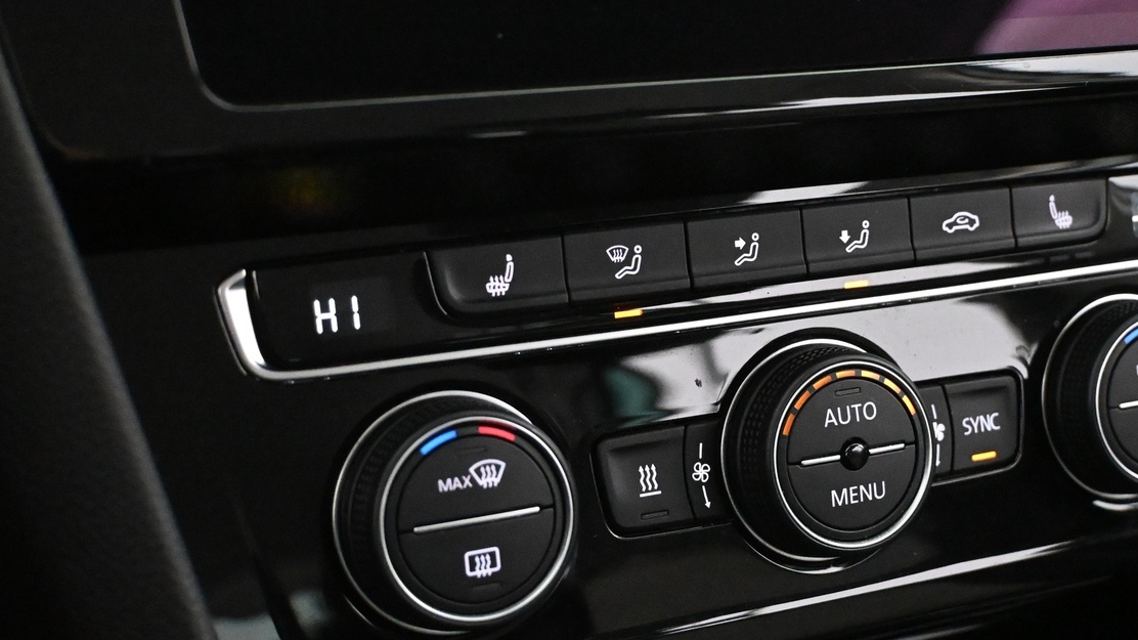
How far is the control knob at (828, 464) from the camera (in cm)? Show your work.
Edge pixels: (825, 338), (825, 563)
Real size ≈ 4.3 cm
Apparent size = 563 − 338 = 225 px
Focal length ≈ 1790 px
Depth = focal length × real size ÷ apparent size = 1790 × 4.3 ÷ 225 = 34.2 cm
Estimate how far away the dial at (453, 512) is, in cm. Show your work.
Edge pixels: (331, 512), (574, 512)
Real size ≈ 4.2 cm
Apparent size = 574 − 331 = 243 px
Depth = focal length × real size ÷ apparent size = 1790 × 4.2 ÷ 243 = 30.9 cm
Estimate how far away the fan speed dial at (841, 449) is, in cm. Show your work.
Edge pixels: (828, 339), (828, 562)
Real size ≈ 4.3 cm
Apparent size = 562 − 339 = 223 px
Depth = focal length × real size ÷ apparent size = 1790 × 4.3 ÷ 223 = 34.5 cm
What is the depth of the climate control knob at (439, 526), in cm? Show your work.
Edge pixels: (332, 514), (575, 514)
Real size ≈ 4.2 cm
Apparent size = 575 − 332 = 243 px
Depth = focal length × real size ÷ apparent size = 1790 × 4.2 ÷ 243 = 30.9 cm
